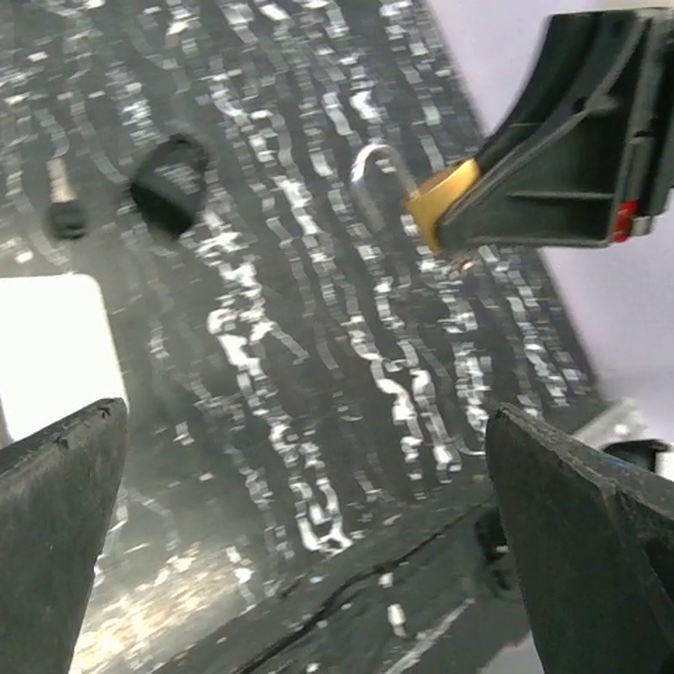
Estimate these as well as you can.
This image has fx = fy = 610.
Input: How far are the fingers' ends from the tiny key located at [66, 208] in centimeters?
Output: 35.3
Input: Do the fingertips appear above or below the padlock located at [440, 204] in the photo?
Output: below
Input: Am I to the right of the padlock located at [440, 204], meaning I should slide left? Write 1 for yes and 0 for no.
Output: 0
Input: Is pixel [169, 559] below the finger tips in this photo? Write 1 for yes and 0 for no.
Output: 1
